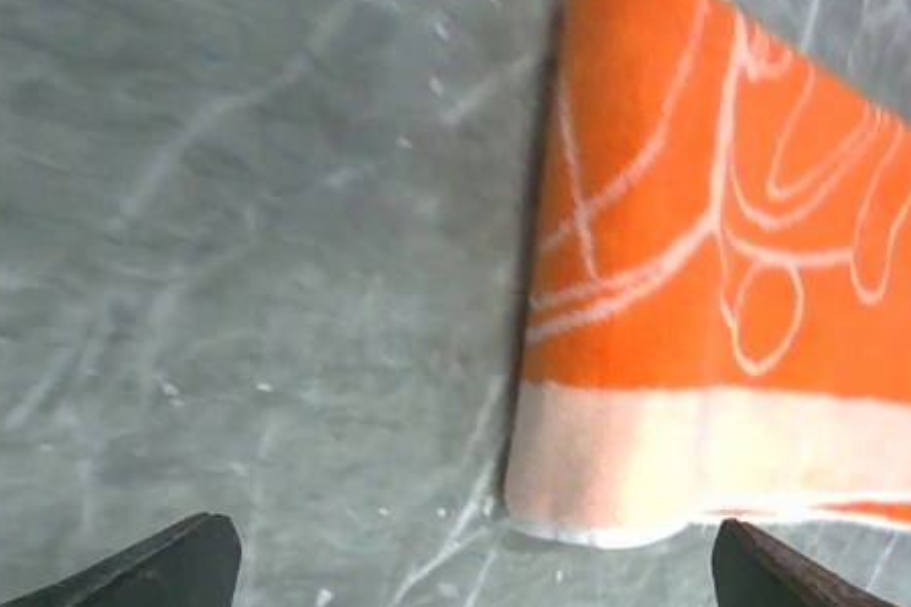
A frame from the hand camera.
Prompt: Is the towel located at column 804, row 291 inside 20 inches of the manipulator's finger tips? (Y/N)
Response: Y

